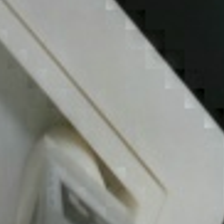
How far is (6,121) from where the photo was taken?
0.498 feet

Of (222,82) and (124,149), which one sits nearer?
(124,149)

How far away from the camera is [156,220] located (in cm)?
13.8

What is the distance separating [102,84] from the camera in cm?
13.1

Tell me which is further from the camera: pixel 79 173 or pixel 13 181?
pixel 13 181

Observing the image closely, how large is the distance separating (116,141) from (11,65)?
4.8cm

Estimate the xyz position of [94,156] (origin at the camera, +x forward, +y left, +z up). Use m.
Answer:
(0.138, 0.006, -0.009)

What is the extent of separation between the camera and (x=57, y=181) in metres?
0.103

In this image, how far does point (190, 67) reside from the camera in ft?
0.539

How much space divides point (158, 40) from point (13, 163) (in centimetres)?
6.5

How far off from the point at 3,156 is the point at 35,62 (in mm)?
37

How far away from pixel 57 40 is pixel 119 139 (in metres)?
0.028

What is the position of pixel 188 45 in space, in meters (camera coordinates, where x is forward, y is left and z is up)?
(0.163, -0.031, 0.015)

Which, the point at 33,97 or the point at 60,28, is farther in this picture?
the point at 33,97

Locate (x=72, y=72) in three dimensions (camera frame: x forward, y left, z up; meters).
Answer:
(0.129, 0.013, 0.007)

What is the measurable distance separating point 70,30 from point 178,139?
43mm

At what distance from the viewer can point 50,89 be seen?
12.8cm

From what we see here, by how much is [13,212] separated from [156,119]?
2.45 inches

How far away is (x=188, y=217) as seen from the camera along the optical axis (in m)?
0.140

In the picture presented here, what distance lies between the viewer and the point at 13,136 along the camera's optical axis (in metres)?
0.153

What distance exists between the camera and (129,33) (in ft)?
0.431
